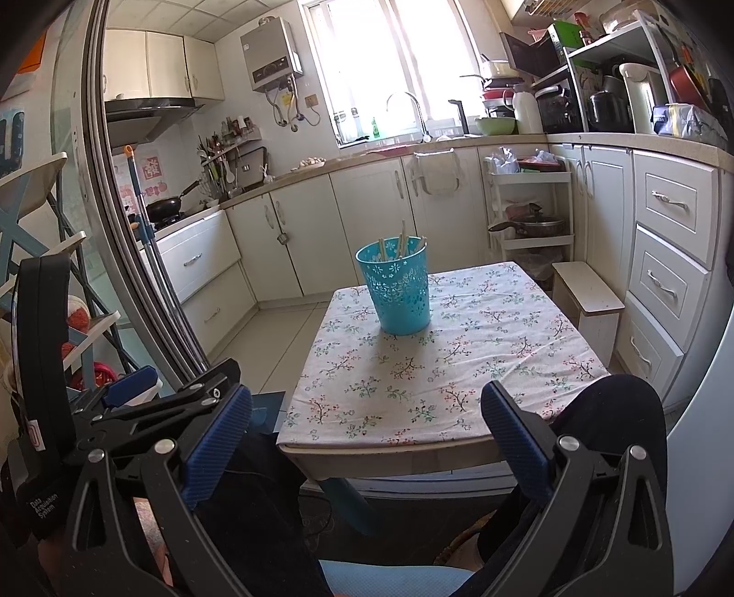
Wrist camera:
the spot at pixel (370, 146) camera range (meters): 1.681
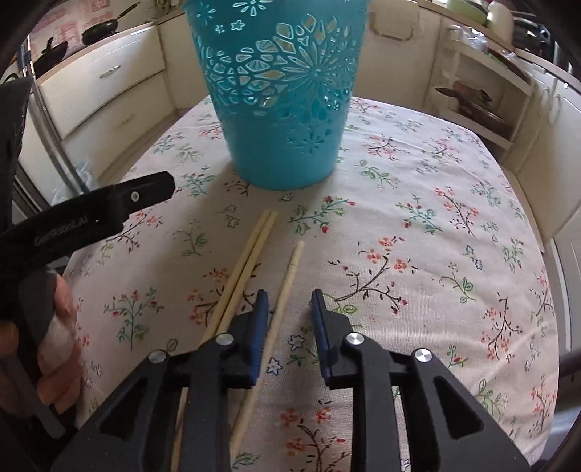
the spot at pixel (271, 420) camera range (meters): 0.088
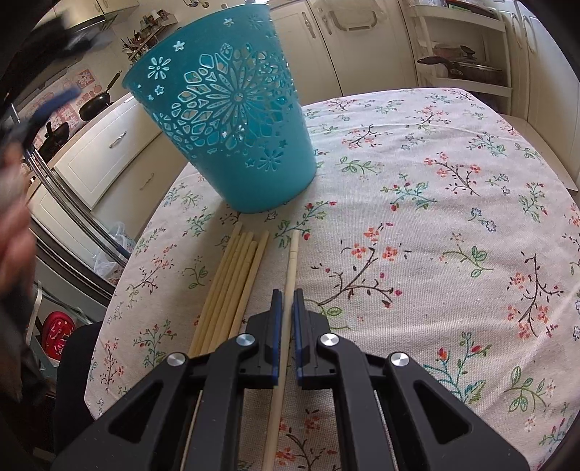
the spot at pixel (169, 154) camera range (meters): 1.246
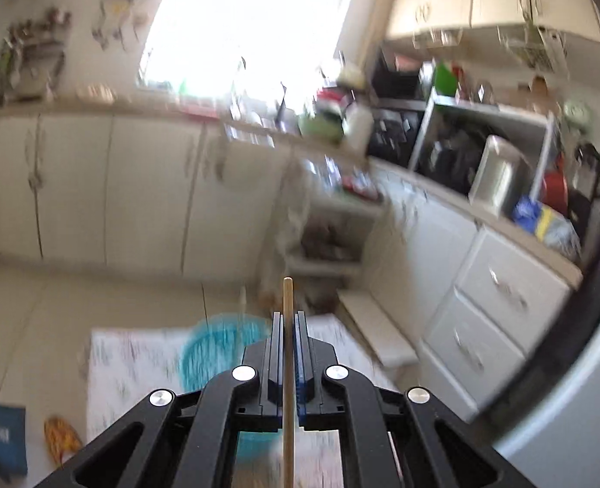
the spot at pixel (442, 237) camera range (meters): 0.806
